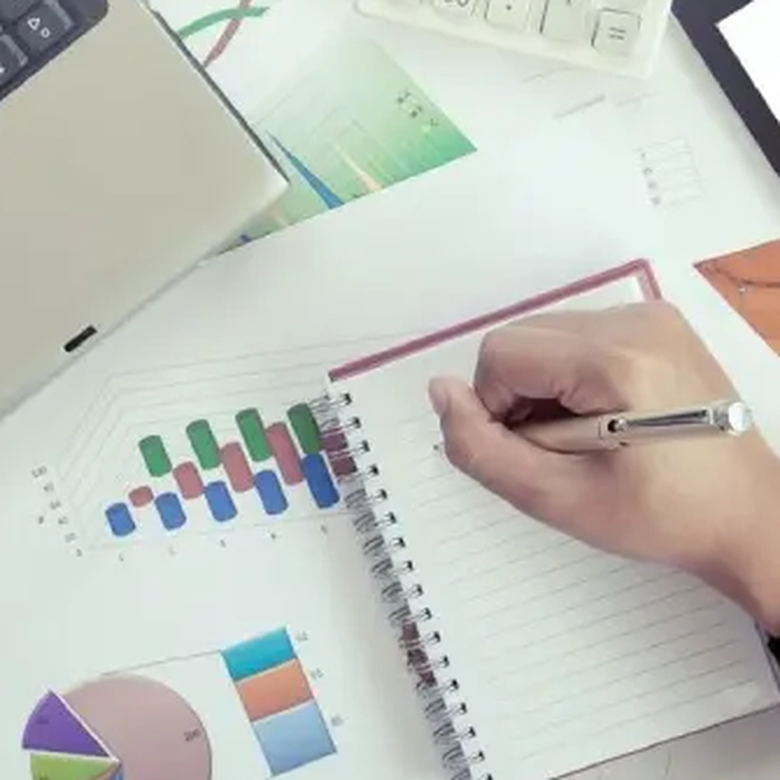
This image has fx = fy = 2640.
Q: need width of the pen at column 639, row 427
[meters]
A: Just about 0.009 meters.
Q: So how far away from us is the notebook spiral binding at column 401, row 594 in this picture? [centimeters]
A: The notebook spiral binding at column 401, row 594 sits about 90.3 centimeters away.
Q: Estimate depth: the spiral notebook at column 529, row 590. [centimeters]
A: I'd estimate 89.8 centimeters.
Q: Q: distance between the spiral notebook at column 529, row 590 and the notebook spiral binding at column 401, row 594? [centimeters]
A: Best guess: 4.3 centimeters.
